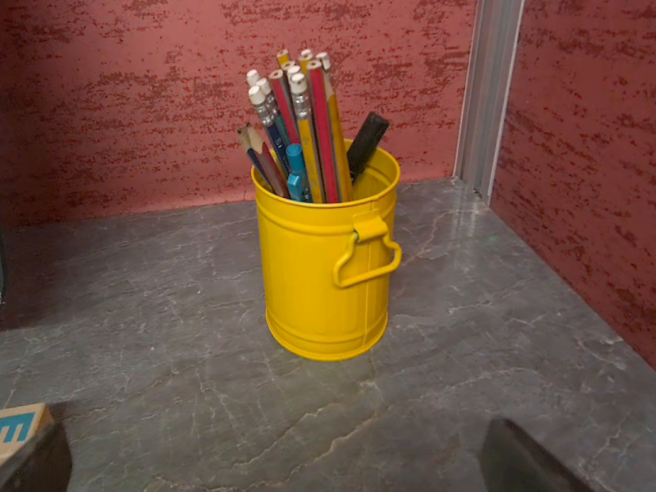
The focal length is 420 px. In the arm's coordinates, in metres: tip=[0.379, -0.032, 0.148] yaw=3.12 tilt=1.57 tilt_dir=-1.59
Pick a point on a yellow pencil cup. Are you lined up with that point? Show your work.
Yellow pencil cup: at (330, 252)
Going straight down, the gripper lands: below the picture
Gap right in the picture ≈ 0.028 m
Gap up in the picture ≈ 0.146 m
Picture right, in the arm's axes = (cos(yaw), sin(yaw)) = (cos(3.12), sin(3.12)) = (-1.000, 0.022)
Picture up, in the arm's axes = (-sin(yaw), cos(yaw)) = (-0.022, -1.000)
Move = gap right × picture right + gap up × picture up = 0.028 × (-1.000, 0.022) + 0.146 × (-0.022, -1.000) = (-0.031, -0.145) m
New position = tip + move = (0.379, -0.032) + (-0.031, -0.145) = (0.348, -0.177) m
Length of the move = √((-0.031)² + (-0.145)²) = 0.148 m
Lined up (within 0.02 m)? 0.148 ≥ 0.02, so no
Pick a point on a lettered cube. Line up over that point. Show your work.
Lettered cube: at (11, 428)
Going straight down, the gripper lands: below the picture
Gap right in the picture ≈ -0.152 m
Gap up in the picture ≈ 0.092 m
Picture right, in the arm's axes = (cos(yaw), sin(yaw)) = (cos(3.12), sin(3.12)) = (-1.000, 0.022)
Picture up, in the arm's axes = (-sin(yaw), cos(yaw)) = (-0.022, -1.000)
Move = gap right × picture right + gap up × picture up = -0.152 × (-1.000, 0.022) + 0.092 × (-0.022, -1.000) = (0.150, -0.095) m
New position = tip + move = (0.379, -0.032) + (0.150, -0.095) = (0.529, -0.127) m
Length of the move = √(0.150² + (-0.095)²) = 0.178 m
Already lined up (within 0.02 m)? 0.178 ≥ 0.02, so no
